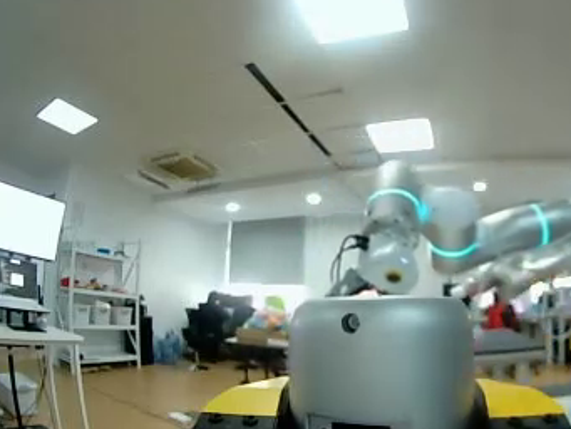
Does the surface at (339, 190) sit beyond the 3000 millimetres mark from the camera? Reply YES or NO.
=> YES
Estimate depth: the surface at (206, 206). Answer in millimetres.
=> That's 5560 millimetres.
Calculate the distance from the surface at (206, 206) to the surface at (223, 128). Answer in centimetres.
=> It's about 230.0 centimetres.
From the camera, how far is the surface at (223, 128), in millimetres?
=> Maybe 3464 millimetres.
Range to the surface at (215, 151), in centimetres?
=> Estimated at 400.5 centimetres.
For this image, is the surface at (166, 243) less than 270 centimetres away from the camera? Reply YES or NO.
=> NO
